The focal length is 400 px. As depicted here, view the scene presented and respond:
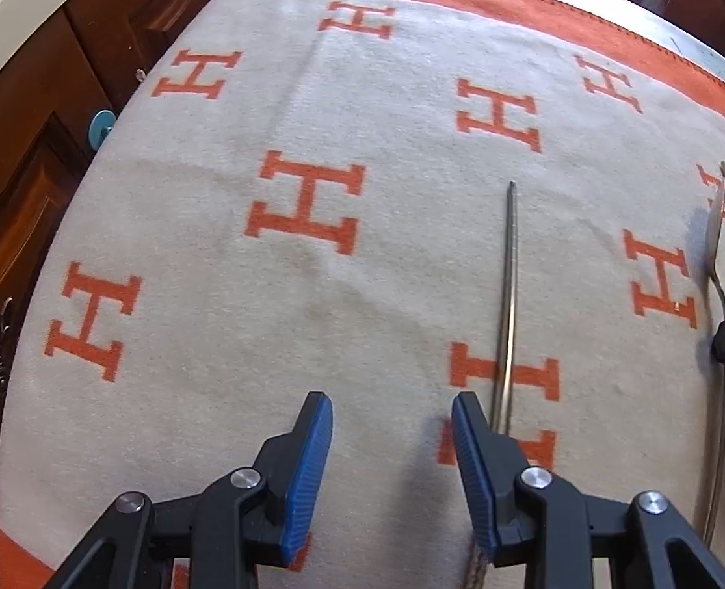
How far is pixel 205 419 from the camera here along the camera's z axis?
132 millimetres

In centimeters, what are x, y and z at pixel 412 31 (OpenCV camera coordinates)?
(2.8, -16.4, 20.9)

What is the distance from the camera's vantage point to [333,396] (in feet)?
0.448

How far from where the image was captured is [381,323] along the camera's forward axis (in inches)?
5.76

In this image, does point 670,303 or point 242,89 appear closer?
point 670,303

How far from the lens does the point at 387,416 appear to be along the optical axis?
5.30 inches

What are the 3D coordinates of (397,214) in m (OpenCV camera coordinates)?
(0.014, -0.033, 0.162)

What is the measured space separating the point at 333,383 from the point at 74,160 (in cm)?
27.9

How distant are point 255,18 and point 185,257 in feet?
0.582

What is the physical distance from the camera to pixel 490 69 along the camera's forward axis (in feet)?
0.653

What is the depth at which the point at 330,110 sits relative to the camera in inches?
7.15

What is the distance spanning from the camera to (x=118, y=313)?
14.4 cm

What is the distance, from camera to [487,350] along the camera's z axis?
0.471ft

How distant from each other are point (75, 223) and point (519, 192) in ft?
0.703

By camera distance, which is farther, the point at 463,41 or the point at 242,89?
the point at 463,41

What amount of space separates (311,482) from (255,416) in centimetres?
5.0

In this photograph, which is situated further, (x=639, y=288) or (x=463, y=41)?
(x=463, y=41)

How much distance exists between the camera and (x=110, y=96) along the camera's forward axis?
257 mm

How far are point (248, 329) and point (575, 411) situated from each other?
129mm

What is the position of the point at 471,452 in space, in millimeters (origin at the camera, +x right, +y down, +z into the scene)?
(26, 38, 89)

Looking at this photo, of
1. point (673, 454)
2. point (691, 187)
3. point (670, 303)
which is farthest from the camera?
point (691, 187)

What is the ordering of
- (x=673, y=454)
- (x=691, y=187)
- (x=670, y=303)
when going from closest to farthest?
(x=673, y=454), (x=670, y=303), (x=691, y=187)

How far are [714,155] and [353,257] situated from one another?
27.5 centimetres
